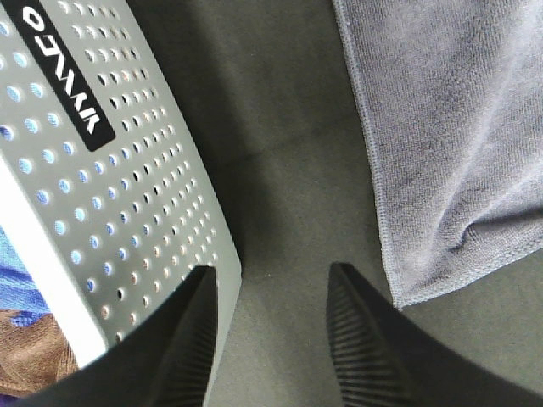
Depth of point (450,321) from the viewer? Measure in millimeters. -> 276 millimeters
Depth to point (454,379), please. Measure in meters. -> 0.066 meters
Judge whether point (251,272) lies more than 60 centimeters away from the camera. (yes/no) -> no
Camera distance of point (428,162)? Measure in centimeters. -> 24.0 centimeters
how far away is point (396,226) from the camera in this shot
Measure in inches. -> 9.9 inches
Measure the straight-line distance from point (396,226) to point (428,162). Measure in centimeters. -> 4.2 centimeters
